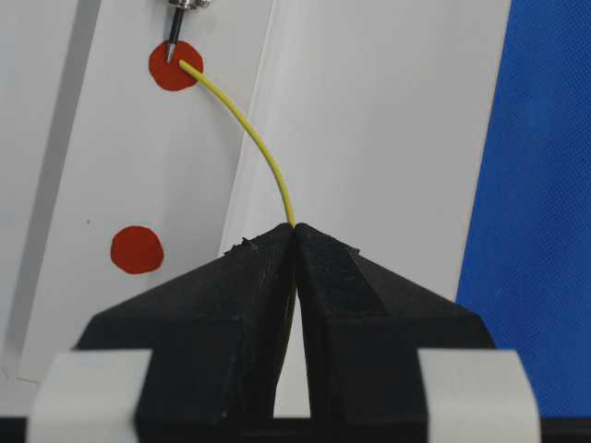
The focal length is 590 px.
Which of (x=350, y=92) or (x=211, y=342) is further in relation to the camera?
(x=350, y=92)

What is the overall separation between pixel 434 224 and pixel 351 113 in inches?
2.00

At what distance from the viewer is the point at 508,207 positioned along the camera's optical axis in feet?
0.72

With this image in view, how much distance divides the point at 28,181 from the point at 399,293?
0.15 metres

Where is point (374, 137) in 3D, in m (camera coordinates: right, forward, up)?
(0.032, 0.214, 0.029)

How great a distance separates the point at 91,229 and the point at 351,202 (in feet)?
0.29

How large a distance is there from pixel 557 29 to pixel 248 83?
0.404 feet

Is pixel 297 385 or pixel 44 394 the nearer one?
pixel 44 394

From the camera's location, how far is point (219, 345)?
0.07 meters

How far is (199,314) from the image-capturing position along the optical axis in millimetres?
78

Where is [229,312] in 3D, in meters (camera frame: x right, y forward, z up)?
(-0.007, 0.079, -0.013)

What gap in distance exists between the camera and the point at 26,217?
0.20 metres

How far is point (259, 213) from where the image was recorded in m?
0.21

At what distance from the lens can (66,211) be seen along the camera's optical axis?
18.5 cm

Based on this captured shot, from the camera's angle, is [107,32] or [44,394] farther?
[107,32]

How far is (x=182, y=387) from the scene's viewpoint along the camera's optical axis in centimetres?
6.5

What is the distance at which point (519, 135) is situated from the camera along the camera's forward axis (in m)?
0.22

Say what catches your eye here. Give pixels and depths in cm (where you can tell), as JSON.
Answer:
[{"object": "solder", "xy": [254, 134]}, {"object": "soldering iron", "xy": [174, 33], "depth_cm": 18.3}]
